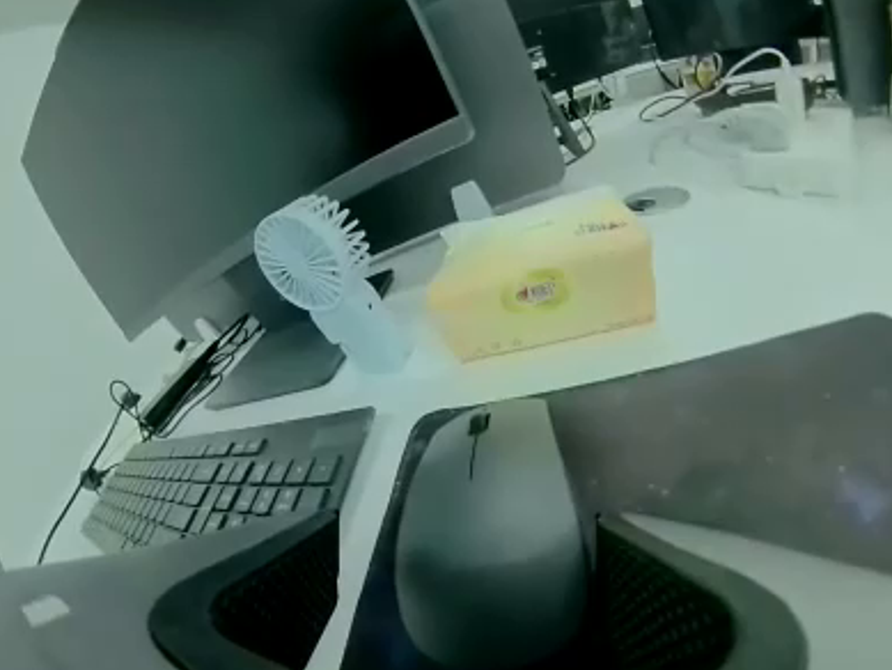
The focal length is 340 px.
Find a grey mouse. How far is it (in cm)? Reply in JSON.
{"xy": [491, 574], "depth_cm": 8.2}
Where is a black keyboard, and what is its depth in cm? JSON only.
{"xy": [175, 487], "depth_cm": 21.8}
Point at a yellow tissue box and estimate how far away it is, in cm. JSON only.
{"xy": [553, 271], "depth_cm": 16.5}
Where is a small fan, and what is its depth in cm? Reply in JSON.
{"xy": [308, 246], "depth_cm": 19.2}
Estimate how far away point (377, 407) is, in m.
0.220
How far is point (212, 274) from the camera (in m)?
0.282
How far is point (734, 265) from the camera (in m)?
0.176
